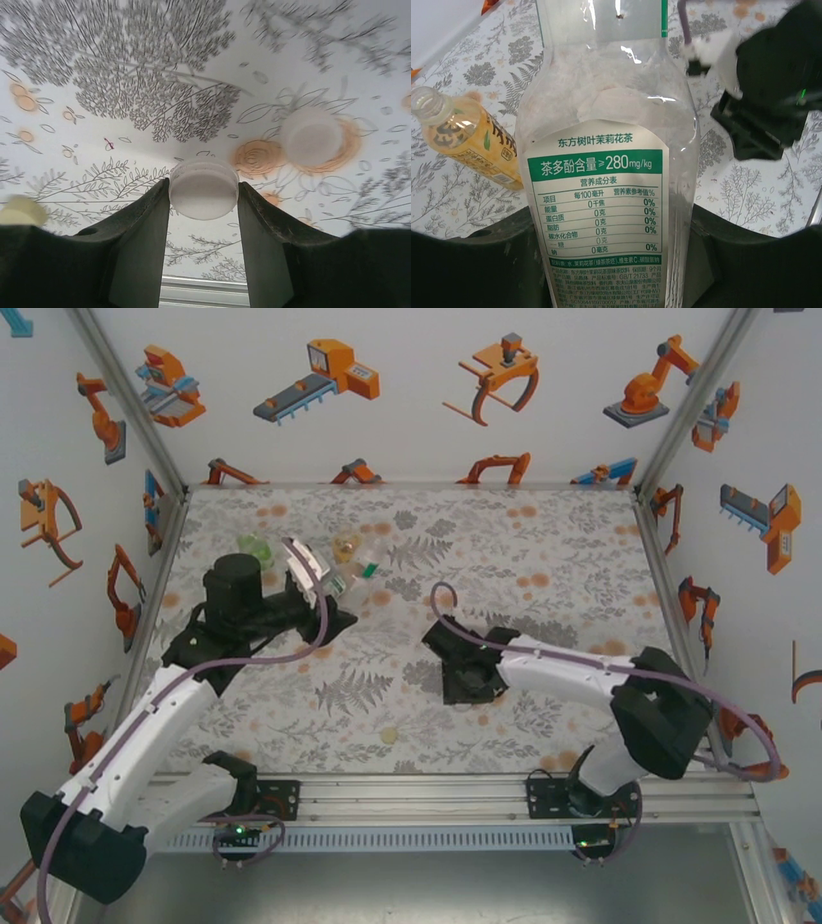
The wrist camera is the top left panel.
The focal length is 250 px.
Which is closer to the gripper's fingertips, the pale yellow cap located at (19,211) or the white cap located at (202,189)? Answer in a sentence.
Of the pale yellow cap located at (19,211) and the white cap located at (202,189), the one closer to the gripper's fingertips is the white cap.
